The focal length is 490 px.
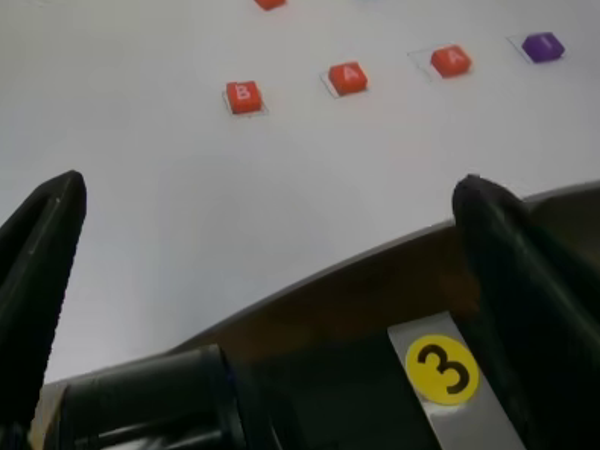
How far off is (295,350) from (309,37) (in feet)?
1.212

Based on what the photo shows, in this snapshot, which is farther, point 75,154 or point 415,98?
point 415,98

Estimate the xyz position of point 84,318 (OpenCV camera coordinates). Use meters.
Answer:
(-0.170, 0.074, 0.369)

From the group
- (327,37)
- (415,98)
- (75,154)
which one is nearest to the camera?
(75,154)

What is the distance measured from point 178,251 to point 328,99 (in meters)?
0.231

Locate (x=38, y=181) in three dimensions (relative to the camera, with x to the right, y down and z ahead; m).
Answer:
(-0.243, -0.040, 0.426)

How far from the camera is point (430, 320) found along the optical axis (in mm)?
374

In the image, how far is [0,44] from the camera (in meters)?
0.510

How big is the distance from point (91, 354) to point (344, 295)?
0.685 ft

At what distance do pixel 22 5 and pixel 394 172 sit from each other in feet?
1.587

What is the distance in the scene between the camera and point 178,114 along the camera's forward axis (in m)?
0.485

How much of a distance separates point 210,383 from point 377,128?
37.0 cm

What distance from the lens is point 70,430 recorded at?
0.171m

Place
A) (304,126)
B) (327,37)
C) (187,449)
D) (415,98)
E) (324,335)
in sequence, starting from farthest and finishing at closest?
(327,37) > (415,98) > (304,126) > (324,335) > (187,449)

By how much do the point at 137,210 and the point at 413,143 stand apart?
0.275 meters

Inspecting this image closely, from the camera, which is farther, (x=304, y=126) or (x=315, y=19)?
(x=315, y=19)

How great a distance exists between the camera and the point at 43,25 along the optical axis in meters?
0.533

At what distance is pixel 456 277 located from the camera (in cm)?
45.5

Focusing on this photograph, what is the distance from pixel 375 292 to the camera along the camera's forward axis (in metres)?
0.432

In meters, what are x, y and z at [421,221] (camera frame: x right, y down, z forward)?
(0.105, -0.004, 0.455)

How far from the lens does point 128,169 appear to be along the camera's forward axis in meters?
0.444

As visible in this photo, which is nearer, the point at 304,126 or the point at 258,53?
the point at 304,126

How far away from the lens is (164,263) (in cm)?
40.2
